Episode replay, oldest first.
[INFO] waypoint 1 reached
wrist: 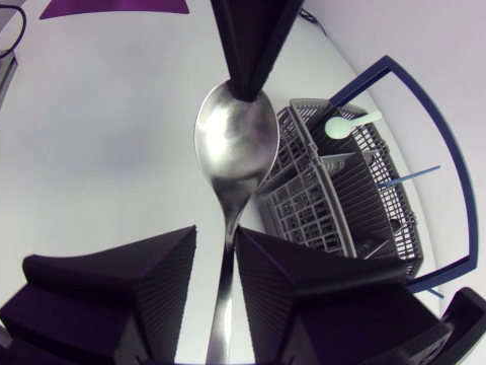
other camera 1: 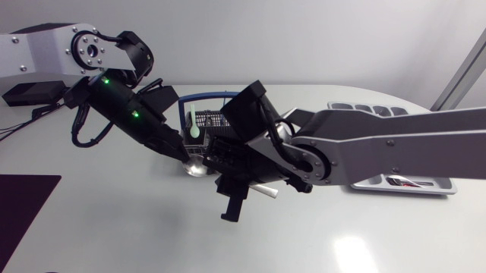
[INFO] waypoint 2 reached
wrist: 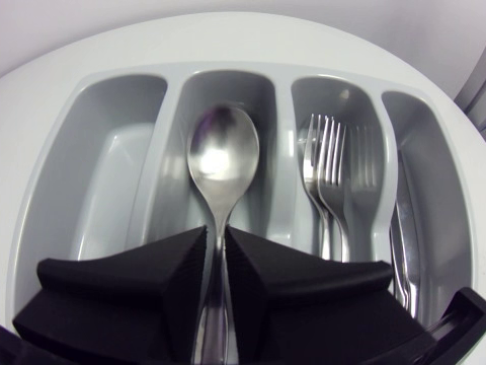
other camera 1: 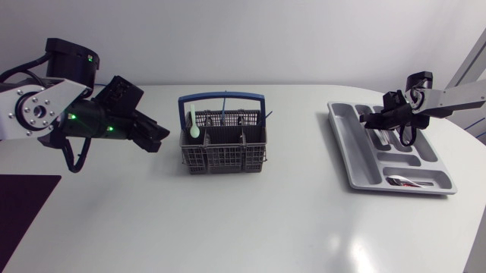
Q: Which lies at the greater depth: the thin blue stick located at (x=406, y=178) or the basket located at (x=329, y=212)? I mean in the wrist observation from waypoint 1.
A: The thin blue stick.
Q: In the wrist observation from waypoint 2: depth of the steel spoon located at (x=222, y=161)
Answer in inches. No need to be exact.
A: 5 inches.
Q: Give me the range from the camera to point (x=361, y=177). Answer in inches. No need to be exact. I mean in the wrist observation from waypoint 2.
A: 5 inches.
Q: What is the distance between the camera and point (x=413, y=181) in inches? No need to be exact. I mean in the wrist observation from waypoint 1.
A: 21 inches.
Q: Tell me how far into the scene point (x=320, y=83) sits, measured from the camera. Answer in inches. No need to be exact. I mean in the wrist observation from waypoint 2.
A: 5 inches.
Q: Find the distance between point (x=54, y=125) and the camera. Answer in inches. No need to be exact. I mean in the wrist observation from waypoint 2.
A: 5 inches.
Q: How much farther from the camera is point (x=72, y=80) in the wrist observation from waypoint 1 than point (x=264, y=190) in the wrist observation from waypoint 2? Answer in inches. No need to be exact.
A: 4 inches.
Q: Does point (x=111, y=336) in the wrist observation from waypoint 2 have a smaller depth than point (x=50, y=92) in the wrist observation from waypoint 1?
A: Yes.
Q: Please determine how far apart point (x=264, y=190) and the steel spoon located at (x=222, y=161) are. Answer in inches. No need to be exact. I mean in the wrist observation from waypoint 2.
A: 1 inch.
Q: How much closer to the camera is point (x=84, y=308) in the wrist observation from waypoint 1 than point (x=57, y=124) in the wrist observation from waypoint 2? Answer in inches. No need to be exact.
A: 3 inches.
